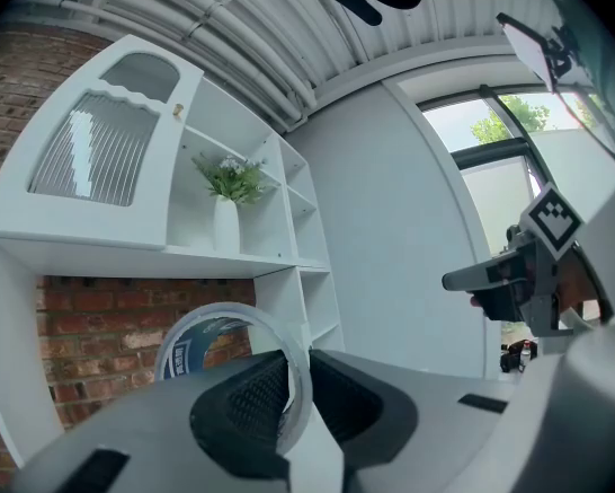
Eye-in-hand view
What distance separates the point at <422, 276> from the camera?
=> The distance between the lens and the point at <422, 276> is 0.858 m.
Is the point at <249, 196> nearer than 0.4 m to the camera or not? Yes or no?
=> no
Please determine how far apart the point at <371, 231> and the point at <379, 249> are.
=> The point at <371, 231> and the point at <379, 249> are 0.126 m apart.
